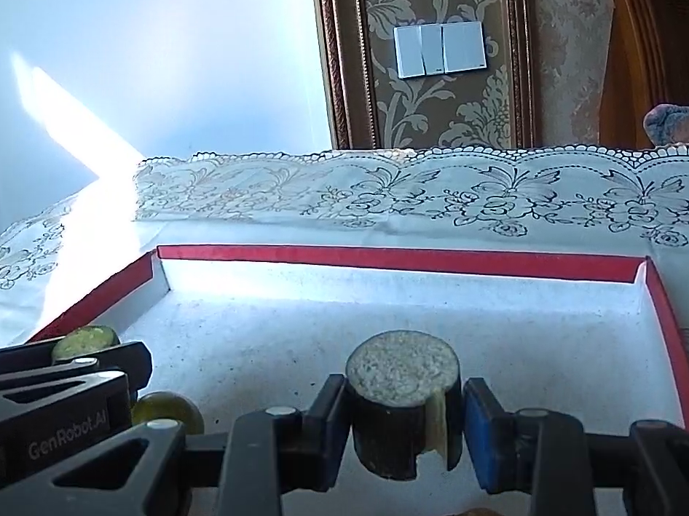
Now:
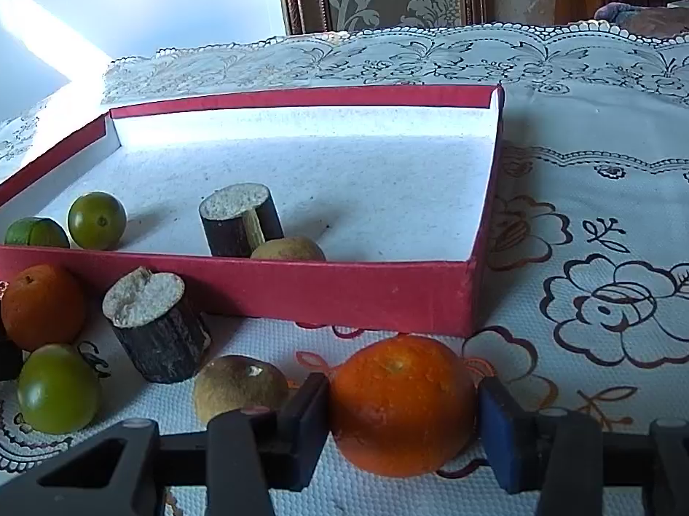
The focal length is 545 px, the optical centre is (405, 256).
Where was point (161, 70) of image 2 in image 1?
[201, 180]
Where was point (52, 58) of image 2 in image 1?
[75, 148]
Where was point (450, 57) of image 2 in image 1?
[541, 190]
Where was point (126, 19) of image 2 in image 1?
[157, 112]
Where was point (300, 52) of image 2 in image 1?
[362, 171]
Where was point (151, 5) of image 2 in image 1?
[185, 99]
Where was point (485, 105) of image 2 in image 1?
[628, 279]
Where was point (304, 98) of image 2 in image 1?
[408, 260]
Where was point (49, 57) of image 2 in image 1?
[73, 147]
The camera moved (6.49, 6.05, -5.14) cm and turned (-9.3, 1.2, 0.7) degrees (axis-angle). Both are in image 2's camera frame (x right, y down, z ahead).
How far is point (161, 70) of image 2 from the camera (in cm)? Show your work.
In image 1: (201, 180)
Lens distortion: too large to triangulate
Depth ~ 63.1 cm
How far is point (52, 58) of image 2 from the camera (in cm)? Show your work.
In image 1: (75, 148)
Lens distortion: too large to triangulate
Depth ~ 77.3 cm
